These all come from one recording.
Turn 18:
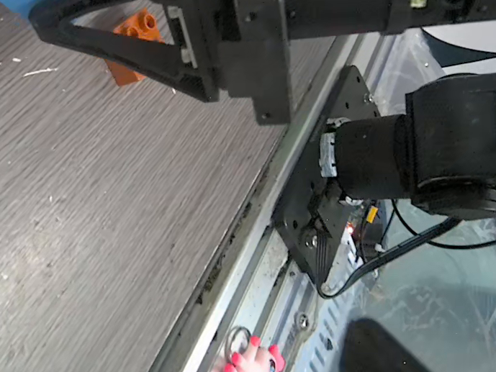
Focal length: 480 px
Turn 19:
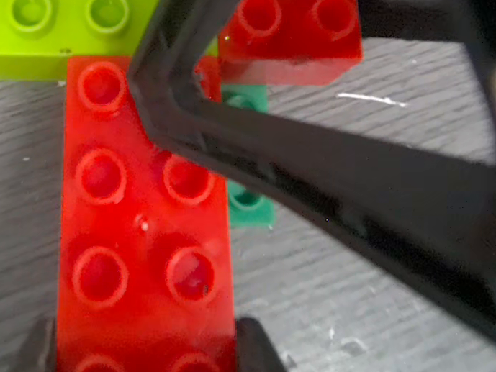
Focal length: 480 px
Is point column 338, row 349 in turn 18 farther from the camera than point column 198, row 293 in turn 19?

Yes.

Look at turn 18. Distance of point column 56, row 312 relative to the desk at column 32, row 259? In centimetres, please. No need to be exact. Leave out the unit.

3

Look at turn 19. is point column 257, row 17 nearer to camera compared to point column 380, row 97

Yes.

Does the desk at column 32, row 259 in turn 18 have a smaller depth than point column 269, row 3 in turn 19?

No.

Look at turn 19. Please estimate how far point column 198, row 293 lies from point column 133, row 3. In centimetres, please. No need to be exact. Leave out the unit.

5

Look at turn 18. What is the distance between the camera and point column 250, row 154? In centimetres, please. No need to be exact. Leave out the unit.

38

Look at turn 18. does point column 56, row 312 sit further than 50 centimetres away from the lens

No.

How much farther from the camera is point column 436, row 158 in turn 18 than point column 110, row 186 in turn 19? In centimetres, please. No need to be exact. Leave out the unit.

28

